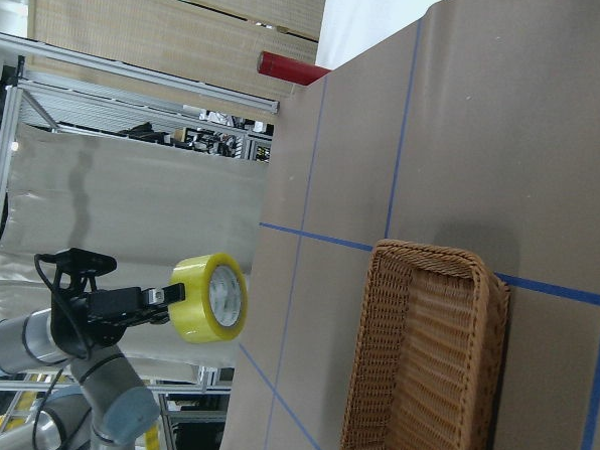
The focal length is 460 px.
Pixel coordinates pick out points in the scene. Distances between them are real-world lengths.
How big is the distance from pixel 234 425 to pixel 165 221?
0.916 m

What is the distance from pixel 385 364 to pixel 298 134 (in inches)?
30.28

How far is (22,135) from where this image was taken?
1821 millimetres

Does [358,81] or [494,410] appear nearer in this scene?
[494,410]

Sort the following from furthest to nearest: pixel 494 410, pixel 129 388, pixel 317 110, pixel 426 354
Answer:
pixel 317 110, pixel 129 388, pixel 426 354, pixel 494 410

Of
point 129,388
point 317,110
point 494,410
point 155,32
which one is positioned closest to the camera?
point 494,410

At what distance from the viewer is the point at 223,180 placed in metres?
2.069

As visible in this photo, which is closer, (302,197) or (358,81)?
(358,81)

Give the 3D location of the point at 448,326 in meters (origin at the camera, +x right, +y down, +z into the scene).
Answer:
(0.187, 0.128, 0.585)

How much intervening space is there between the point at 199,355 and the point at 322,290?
4.133 ft

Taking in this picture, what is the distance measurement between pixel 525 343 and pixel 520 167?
0.644 ft

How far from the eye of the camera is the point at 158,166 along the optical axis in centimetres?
198.5

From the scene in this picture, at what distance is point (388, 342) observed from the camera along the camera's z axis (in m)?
0.681

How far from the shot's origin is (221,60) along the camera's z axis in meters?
1.873

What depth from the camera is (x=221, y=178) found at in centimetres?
206.6

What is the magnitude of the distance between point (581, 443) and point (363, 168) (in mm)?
582

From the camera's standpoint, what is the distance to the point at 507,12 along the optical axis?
584mm

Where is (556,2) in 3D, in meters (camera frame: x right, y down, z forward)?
(0.287, -0.249, 0.512)

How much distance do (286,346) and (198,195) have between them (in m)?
1.075

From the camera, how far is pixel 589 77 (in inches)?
18.13

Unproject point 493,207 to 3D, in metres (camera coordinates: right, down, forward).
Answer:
(0.234, -0.021, 0.559)

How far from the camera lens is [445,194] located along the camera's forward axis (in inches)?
25.58

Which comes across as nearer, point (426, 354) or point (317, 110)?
point (426, 354)
